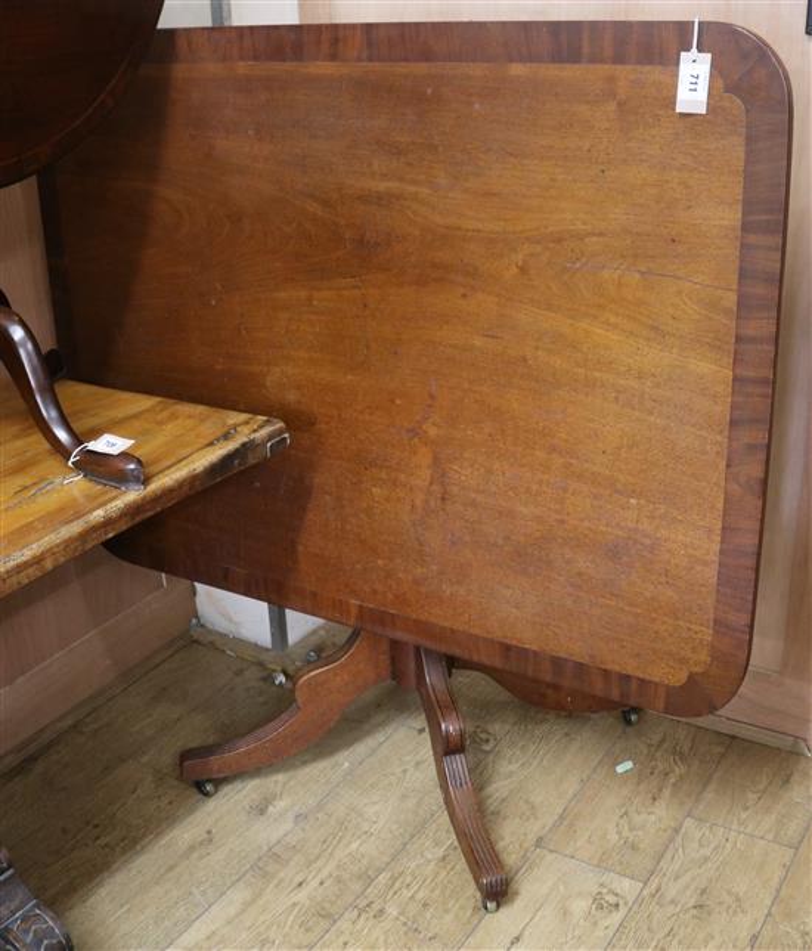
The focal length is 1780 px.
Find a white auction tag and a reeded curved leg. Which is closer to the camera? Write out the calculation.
White auction tag: at (693, 81), depth ≈ 216.8 cm
Reeded curved leg: at (459, 777), depth ≈ 272.3 cm
Comparison: 216.8 < 272.3
Closer to the camera: white auction tag
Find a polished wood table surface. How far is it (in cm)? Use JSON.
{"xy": [455, 347], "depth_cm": 241.5}
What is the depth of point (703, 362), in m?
2.257
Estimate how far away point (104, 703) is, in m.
3.154
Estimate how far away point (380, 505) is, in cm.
254.9
